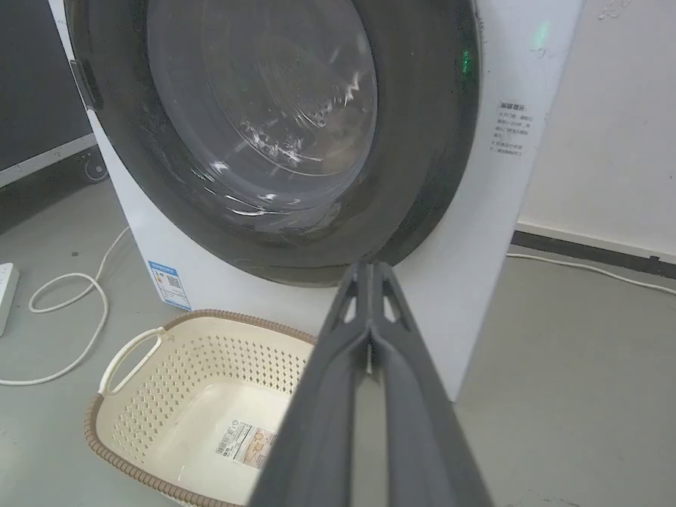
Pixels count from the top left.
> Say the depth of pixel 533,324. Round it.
about 30in
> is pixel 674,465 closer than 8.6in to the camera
no
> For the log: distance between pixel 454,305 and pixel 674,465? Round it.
about 18in
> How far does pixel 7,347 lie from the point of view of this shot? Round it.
about 30in
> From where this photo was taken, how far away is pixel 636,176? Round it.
about 30in
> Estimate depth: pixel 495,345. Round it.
about 28in
